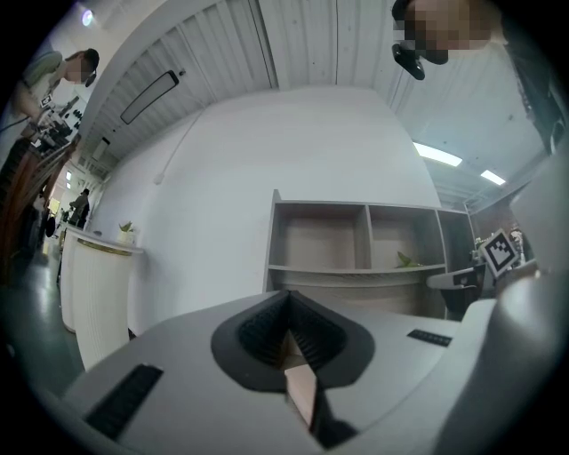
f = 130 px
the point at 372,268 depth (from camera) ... 33.6 cm
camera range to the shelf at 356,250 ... 46.1 cm
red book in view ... no
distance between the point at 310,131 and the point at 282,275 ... 83.8 cm
